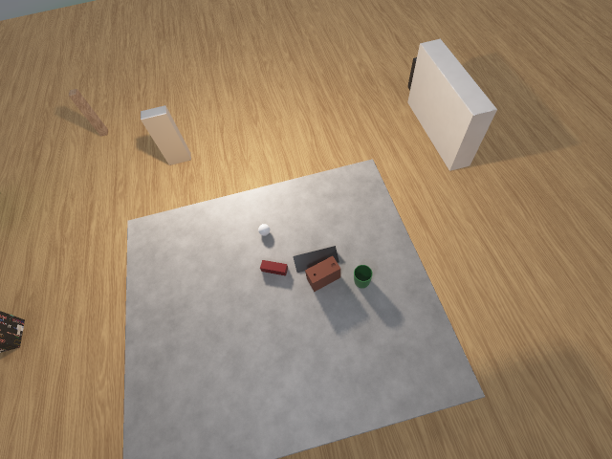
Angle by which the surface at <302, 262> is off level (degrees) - 35°
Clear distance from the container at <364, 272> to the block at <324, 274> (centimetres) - 4.2 cm
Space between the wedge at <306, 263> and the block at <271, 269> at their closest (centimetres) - 2.6 cm
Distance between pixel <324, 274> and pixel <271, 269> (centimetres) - 19.4 cm
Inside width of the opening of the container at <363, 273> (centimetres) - 5.5 cm
